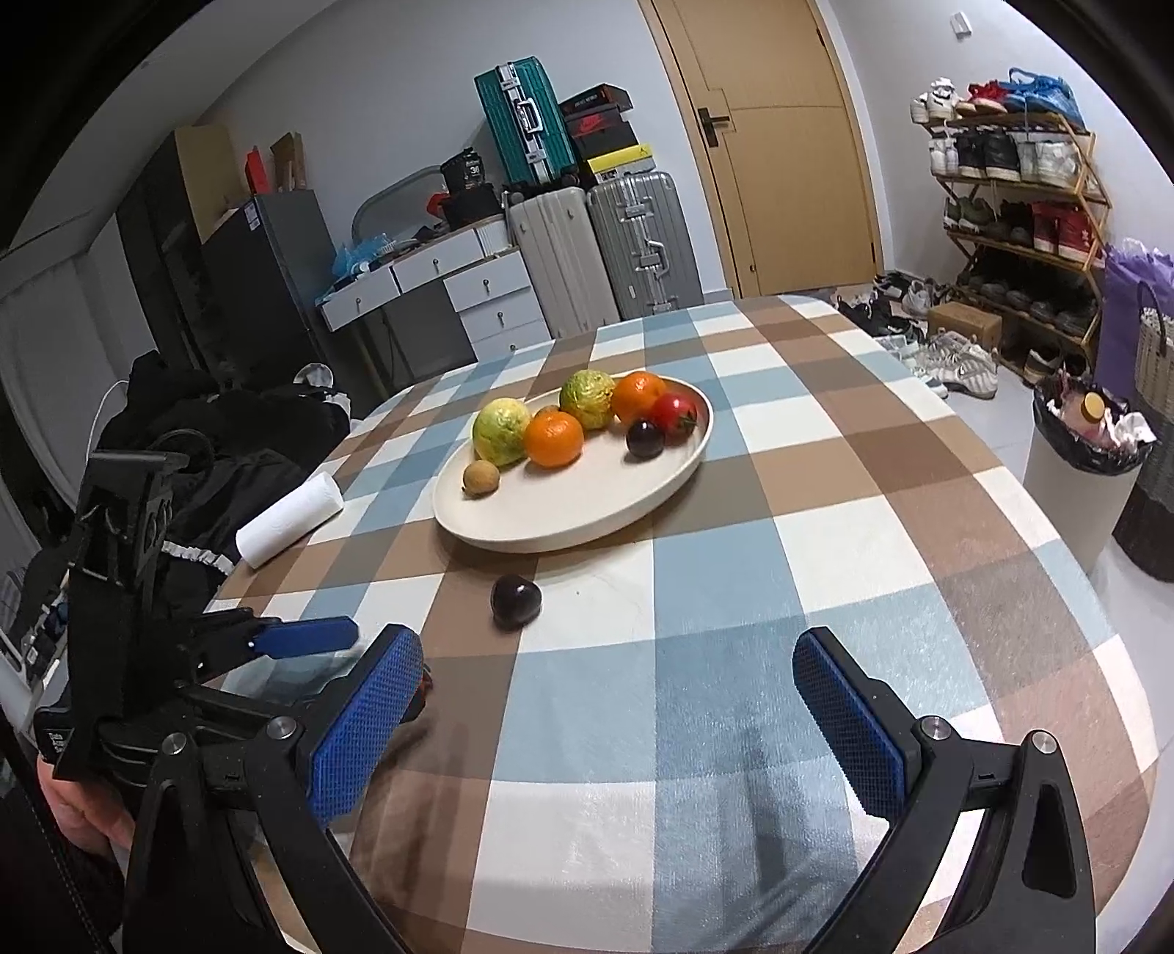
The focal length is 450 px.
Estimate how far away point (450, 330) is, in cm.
218.4
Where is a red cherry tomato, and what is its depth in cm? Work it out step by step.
Position in the image: (674, 412)
Opposite edges: (659, 398), (692, 432)
Size in pixels = sqrt((692 - 659)^2 + (432 - 398)^2) = 47 px
Actual size ≈ 3.2 cm
Distance = focal length * actual size / size in pixels = 450 * 3.2 / 47 = 30.6 cm
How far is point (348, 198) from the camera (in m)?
1.70
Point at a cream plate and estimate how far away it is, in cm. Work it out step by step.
Position in the image: (540, 511)
Opposite edges: (436, 520), (709, 434)
Size in pixels = sqrt((709 - 436)^2 + (520 - 434)^2) = 286 px
Actual size ≈ 18.4 cm
Distance = focal length * actual size / size in pixels = 450 * 18.4 / 286 = 29.0 cm
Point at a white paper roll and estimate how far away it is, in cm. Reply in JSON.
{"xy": [315, 501], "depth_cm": 36.8}
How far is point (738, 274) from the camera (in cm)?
205.4
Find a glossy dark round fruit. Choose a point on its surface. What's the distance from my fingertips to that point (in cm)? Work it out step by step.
Where the fingertips would meet: pixel (612, 632), depth ≈ 12.9 cm
Glossy dark round fruit: pixel (515, 601), depth ≈ 20.9 cm
Forward = object depth - fingertip depth = 20.9 - 12.9 = 8.0 cm
Right of the fingertips ≈ -4.6 cm
Down from the fingertips ≈ 0.8 cm
Straight-line distance = sqrt(forward^2 + right^2 + down^2) = sqrt(8.0^2 + (-4.6)^2 + 0.8^2) = 9.3 cm
